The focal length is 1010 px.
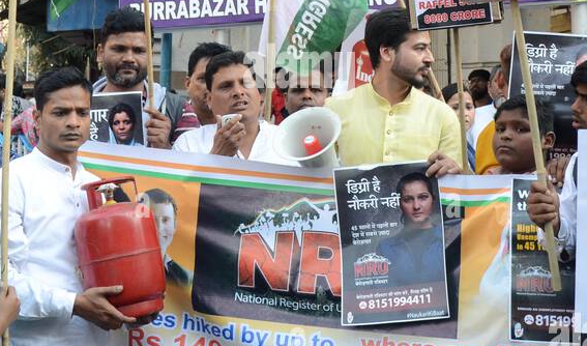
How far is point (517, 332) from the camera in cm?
392

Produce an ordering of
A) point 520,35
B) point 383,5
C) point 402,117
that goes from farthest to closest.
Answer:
point 383,5, point 402,117, point 520,35

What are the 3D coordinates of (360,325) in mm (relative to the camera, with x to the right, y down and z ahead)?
(268, 606, 4055)

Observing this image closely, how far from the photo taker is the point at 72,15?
51.9ft

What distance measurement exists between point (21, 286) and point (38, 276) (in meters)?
0.12

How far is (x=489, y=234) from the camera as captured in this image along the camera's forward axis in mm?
4021

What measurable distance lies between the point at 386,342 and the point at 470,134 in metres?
2.46

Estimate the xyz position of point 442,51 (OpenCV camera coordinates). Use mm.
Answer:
(1832, -1495, 12343)

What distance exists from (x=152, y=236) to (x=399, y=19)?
189 centimetres

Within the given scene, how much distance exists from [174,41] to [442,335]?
32.3 ft

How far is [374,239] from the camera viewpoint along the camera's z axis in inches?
160

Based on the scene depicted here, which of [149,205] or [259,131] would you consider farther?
[259,131]

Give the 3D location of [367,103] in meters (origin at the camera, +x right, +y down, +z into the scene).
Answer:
(0.37, -0.36, 5.12)

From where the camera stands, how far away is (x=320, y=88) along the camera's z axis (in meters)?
6.14

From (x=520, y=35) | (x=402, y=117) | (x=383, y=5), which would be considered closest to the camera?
(x=520, y=35)

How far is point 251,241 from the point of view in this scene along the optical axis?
13.9ft

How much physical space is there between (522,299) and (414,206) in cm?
55

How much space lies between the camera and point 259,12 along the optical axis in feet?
35.5

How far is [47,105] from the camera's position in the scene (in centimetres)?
409

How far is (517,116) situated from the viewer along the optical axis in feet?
14.7

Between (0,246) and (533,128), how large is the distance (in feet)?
6.67

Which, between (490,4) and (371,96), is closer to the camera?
(490,4)

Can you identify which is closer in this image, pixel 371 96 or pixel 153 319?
pixel 153 319
